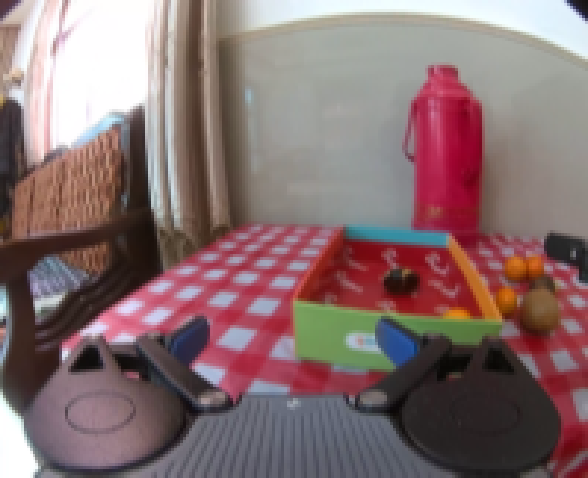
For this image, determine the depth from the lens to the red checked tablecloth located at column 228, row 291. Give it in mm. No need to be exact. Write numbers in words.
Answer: three hundred twenty-six millimetres
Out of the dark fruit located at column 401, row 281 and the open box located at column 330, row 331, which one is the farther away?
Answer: the dark fruit
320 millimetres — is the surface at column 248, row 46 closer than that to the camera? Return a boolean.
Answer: false
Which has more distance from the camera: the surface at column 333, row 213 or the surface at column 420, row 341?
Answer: the surface at column 333, row 213
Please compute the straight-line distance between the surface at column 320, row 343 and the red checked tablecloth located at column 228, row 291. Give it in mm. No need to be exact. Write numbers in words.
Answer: one hundred sixty-nine millimetres
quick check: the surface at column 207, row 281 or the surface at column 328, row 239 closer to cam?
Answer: the surface at column 207, row 281
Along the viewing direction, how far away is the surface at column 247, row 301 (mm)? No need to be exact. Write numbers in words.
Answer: three hundred millimetres
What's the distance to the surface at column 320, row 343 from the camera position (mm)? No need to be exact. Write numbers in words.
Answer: one hundred ninety millimetres
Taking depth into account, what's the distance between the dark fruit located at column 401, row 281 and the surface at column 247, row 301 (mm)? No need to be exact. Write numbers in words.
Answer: one hundred sixty-nine millimetres
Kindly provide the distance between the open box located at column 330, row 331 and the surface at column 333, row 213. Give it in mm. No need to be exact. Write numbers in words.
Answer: four hundred fifty-seven millimetres
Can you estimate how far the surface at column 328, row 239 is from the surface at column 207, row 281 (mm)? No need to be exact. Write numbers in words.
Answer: two hundred forty-five millimetres
